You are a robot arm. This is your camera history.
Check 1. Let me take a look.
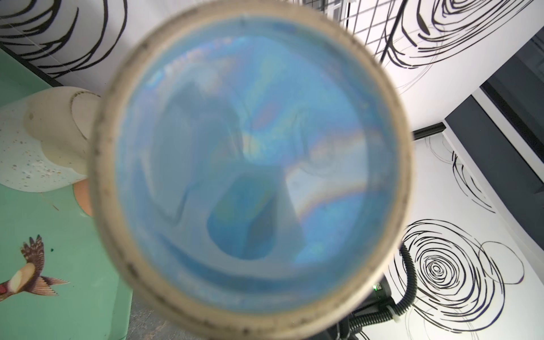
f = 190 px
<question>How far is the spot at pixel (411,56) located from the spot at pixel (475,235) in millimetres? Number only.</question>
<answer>623</answer>
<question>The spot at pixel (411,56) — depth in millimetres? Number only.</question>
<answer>426</answer>
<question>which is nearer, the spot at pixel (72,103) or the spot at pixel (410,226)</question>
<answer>spot at pixel (72,103)</answer>
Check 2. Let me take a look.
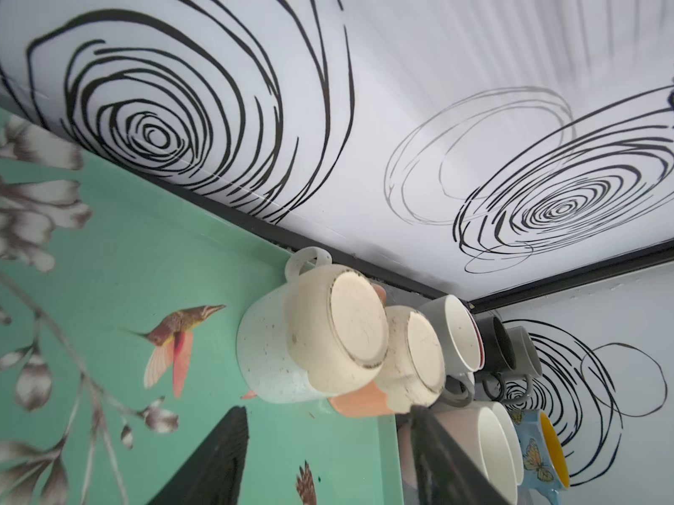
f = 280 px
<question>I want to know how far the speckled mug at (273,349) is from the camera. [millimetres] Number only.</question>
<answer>191</answer>
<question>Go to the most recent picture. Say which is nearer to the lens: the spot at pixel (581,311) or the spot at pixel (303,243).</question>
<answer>spot at pixel (303,243)</answer>
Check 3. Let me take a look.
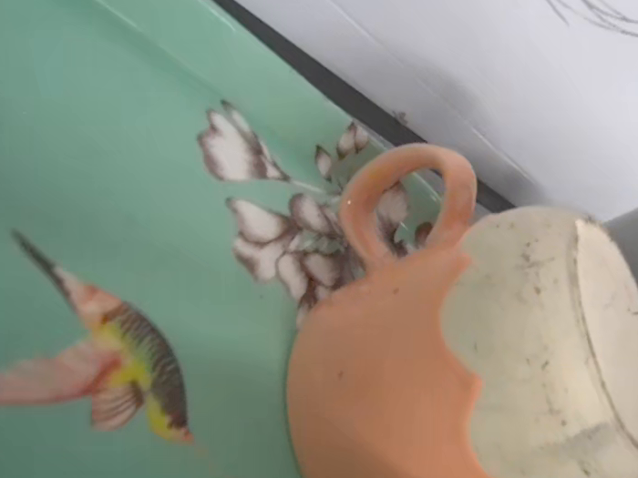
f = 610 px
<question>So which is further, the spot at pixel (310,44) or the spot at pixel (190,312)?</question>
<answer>spot at pixel (310,44)</answer>
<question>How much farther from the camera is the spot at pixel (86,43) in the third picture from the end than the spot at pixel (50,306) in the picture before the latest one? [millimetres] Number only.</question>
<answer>117</answer>
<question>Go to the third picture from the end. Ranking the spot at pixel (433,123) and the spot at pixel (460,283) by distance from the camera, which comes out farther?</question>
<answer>spot at pixel (433,123)</answer>
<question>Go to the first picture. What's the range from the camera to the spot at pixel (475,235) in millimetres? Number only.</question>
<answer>643</answer>
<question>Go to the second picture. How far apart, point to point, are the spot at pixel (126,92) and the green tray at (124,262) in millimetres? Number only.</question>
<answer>113</answer>
